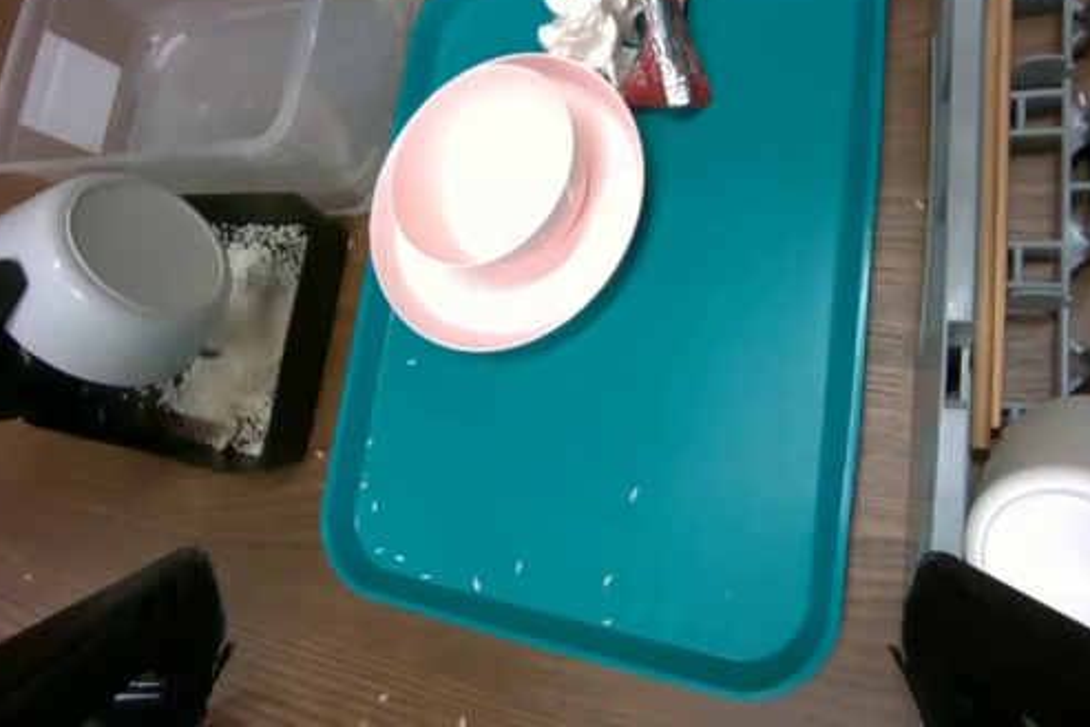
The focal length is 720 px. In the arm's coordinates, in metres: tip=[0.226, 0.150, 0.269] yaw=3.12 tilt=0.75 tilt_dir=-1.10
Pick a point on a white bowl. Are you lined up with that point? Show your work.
White bowl: at (116, 250)
Spot straight below the gripper: (792, 513)
Error right in the image ≈ -0.300 m
Error up in the image ≈ 0.125 m
Image right, in the arm's axes = (cos(yaw), sin(yaw)) = (cos(3.12), sin(3.12)) = (-1.000, 0.022)
Image up, in the arm's axes = (-sin(yaw), cos(yaw)) = (-0.022, -1.000)
Move = error right × image right + error up × image up = -0.300 × (-1.000, 0.022) + 0.125 × (-0.022, -1.000) = (0.297, -0.132) m
Goal = tip + move = (0.226, 0.150) + (0.297, -0.132) = (0.523, 0.018) m
Length of the move = √(0.297² + (-0.132)²) = 0.325 m
Lined up (within 0.02 m)? 0.325 ≥ 0.02, so no
